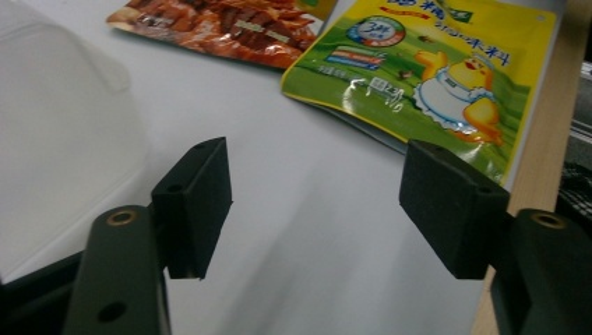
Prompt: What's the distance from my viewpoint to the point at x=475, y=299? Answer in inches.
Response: Depth: 5.5in.

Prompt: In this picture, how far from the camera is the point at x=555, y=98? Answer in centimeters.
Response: 23.9cm from the camera.

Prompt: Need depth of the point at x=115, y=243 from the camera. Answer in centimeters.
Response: It's roughly 6.3cm from the lens.

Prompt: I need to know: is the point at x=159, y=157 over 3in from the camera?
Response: Yes

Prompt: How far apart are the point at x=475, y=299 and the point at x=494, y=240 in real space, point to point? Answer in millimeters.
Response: My estimate is 84mm.

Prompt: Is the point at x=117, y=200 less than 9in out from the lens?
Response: Yes

